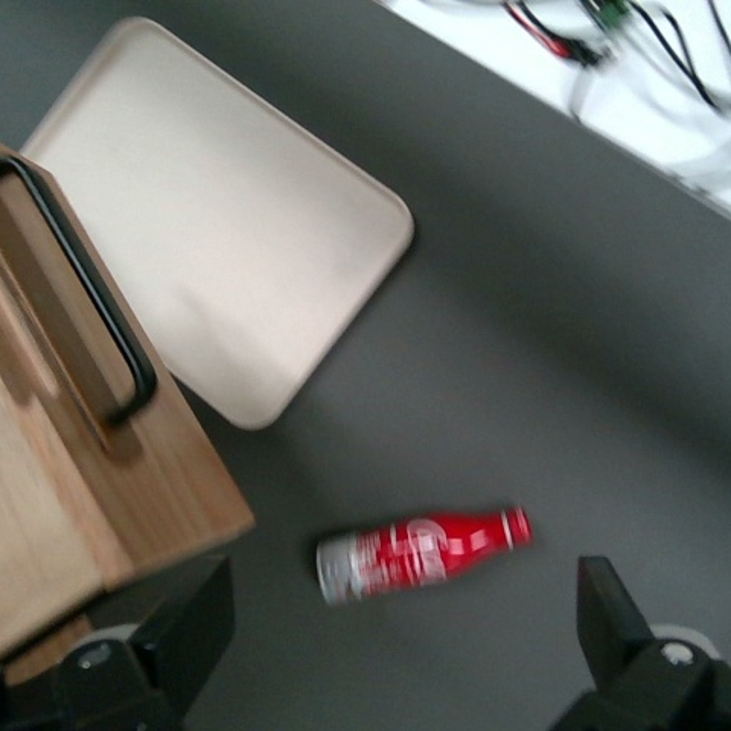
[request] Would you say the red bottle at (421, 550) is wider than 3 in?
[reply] No.
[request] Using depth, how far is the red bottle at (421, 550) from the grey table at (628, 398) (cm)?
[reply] 23.0 cm.
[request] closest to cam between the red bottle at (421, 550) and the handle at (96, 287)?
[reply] The handle.
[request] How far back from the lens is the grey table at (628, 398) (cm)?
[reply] 53.4 cm.
